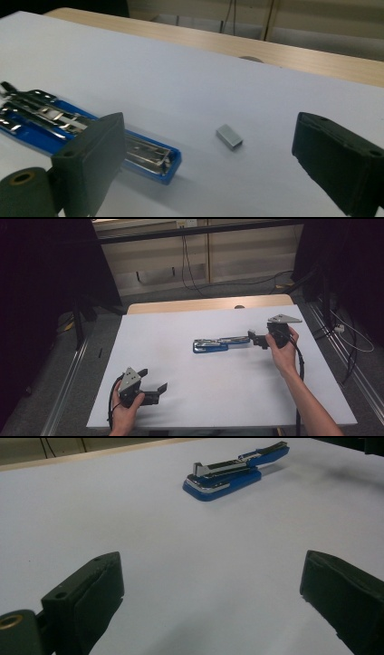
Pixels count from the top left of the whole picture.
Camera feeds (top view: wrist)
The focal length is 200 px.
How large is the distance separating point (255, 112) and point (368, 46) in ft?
4.44

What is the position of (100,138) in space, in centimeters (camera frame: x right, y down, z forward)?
(-3.3, 1.1, 7.1)

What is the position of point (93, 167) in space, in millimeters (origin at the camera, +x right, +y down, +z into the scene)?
(-33, 20, 66)

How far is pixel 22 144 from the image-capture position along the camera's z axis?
7.70 inches

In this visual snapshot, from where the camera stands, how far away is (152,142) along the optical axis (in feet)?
0.47

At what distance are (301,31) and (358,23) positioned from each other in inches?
10.75

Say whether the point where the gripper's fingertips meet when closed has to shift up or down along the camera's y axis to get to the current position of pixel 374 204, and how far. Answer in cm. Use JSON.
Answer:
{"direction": "down", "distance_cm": 2.4}

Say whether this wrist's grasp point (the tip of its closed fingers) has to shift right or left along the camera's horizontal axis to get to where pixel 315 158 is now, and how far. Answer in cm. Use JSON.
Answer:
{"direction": "right", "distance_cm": 4.3}

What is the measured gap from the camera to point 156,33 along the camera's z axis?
1.304 feet

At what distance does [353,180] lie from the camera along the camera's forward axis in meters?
0.06

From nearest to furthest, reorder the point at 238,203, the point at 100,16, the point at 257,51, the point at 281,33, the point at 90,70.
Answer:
the point at 238,203 < the point at 90,70 < the point at 257,51 < the point at 100,16 < the point at 281,33

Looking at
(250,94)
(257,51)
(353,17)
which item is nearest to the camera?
(250,94)

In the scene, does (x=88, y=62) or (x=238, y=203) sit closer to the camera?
(x=238, y=203)

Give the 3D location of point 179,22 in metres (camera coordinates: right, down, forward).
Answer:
(-0.097, -0.707, 1.611)

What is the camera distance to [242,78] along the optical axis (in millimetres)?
249

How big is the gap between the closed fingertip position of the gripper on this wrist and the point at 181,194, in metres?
0.07

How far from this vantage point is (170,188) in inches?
6.18

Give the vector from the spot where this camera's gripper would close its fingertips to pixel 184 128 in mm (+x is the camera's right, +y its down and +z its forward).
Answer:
(-16, 13, 87)

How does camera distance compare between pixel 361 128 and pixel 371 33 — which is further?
pixel 371 33

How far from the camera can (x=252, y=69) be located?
0.26 metres

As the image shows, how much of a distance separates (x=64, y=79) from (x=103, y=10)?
38.41 inches

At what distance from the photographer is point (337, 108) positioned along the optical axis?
0.20 metres

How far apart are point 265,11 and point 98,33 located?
117.7 centimetres

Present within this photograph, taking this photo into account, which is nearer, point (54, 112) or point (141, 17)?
point (54, 112)

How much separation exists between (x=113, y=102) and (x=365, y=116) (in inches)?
10.51

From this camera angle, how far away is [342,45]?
3.821 feet

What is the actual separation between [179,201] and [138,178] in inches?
1.60
